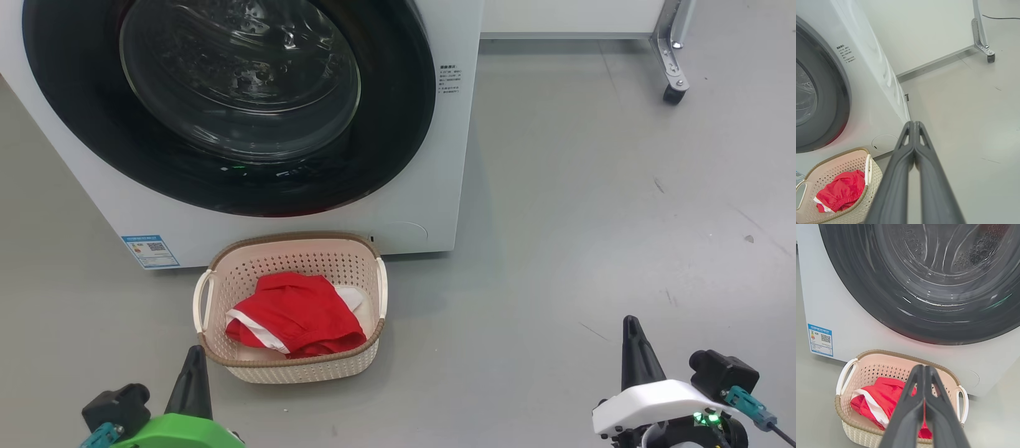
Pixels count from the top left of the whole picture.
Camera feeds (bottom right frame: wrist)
Looking at this photo, is the spot at pixel (973, 255) or the spot at pixel (831, 338) farther from where the picture was taken?
Answer:
The spot at pixel (831, 338)
Distance from camera: which is greater, the spot at pixel (929, 277) or the spot at pixel (855, 239)?
Answer:
The spot at pixel (929, 277)
Camera distance of the basket @ (851, 428)? Don't use digits.
Answer:
Thirty-eight centimetres
How do the spot at pixel (905, 282) and the spot at pixel (866, 240) compare, which is closer to the camera?
Answer:
The spot at pixel (866, 240)
please estimate depth for the spot at pixel (887, 402)
Don't use digits.
Answer:
Forty-five centimetres
Straight-line distance, the spot at pixel (887, 402) to the basket @ (851, 428)? Don't use digits.
Answer:
Ten centimetres
